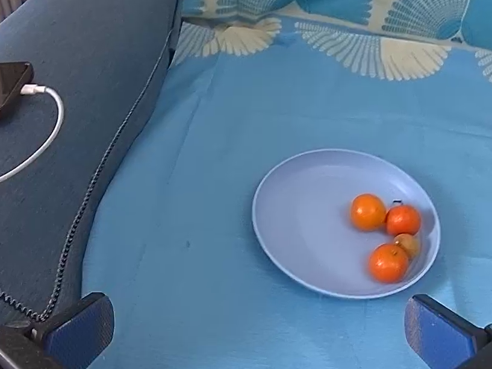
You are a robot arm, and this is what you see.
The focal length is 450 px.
I'm curious how wide the pale blue plate is. A rough figure will do. -> 8 inches.
how far is the orange at (366,212) from the pale blue plate at (299,207) in real life
A rough figure will do. -> 3 inches.
